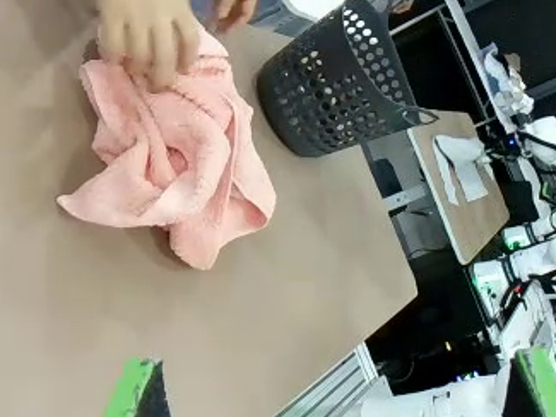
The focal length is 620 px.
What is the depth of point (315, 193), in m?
1.06
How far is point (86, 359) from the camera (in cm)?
52.6
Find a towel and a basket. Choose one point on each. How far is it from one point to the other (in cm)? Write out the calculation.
Towel: pixel (183, 171), depth: about 63.0 cm
Basket: pixel (332, 89), depth: about 94.0 cm
Difference in the image plane: about 20.4 cm
Depth difference = 94.0 - 63.0 = 31.0 cm
Distance = sqrt(difference in the image plane^2 + depth difference^2) = sqrt(20.4^2 + 31.0^2) = 37.1 cm
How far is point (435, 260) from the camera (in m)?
2.24
